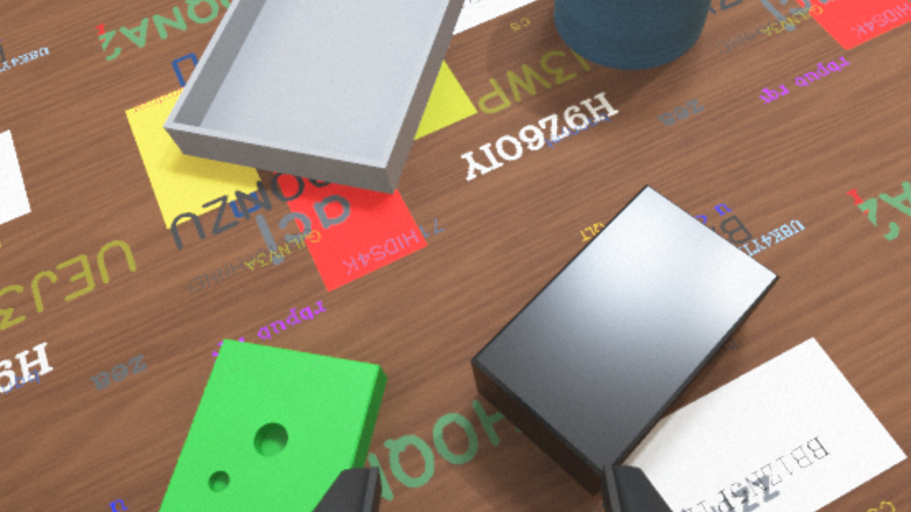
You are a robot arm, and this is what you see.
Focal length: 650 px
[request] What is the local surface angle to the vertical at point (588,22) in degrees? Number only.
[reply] 0
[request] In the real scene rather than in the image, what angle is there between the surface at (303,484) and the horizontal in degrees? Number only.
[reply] 0
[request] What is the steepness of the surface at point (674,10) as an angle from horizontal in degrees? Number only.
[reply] 90
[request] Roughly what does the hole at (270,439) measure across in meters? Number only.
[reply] 0.01
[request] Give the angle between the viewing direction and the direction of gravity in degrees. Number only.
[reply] 30
